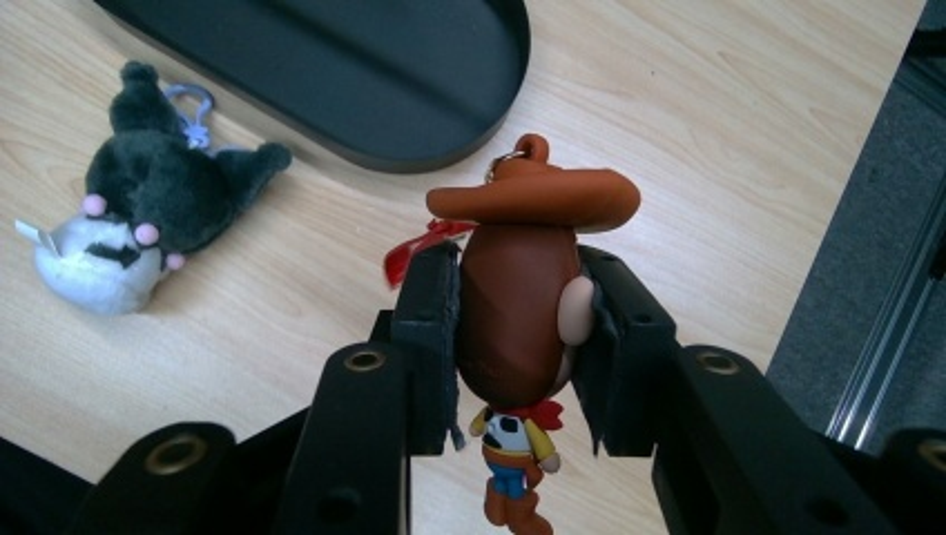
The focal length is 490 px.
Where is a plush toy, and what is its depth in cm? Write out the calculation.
Location: (168, 190)
Edge pixels: (77, 304), (199, 125)
Span in pixels = √((199 − 77)² + (304 − 125)²) = 217 px
Real span ≈ 11.3 cm
Distance from the camera = focal length × real span ÷ span in pixels = 490 × 11.3 ÷ 217 = 25.5 cm
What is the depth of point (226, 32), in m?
0.298
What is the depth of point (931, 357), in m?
1.022
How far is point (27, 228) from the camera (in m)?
0.219
